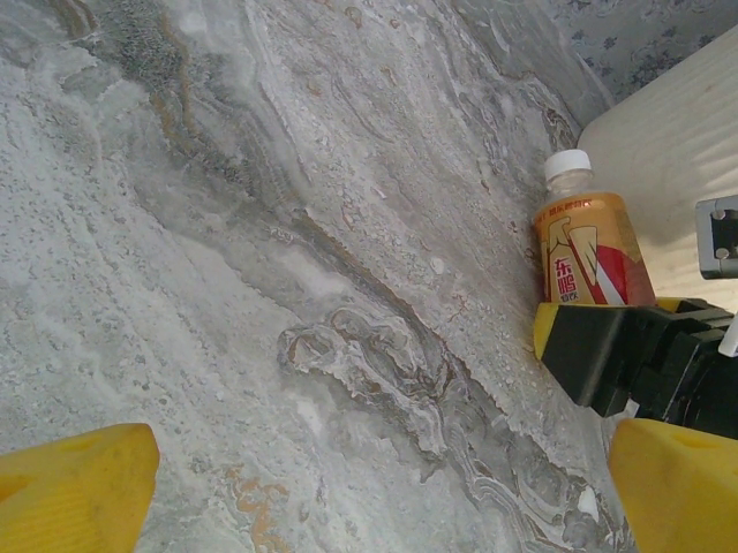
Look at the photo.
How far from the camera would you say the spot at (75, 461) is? I'd say 7.3 centimeters.
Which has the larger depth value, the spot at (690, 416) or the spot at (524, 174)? The spot at (524, 174) lies farther out.
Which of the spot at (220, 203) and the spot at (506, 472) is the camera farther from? the spot at (506, 472)
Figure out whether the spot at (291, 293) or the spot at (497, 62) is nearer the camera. That would be the spot at (291, 293).
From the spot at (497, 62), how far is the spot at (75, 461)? Approximately 38.7 centimeters.
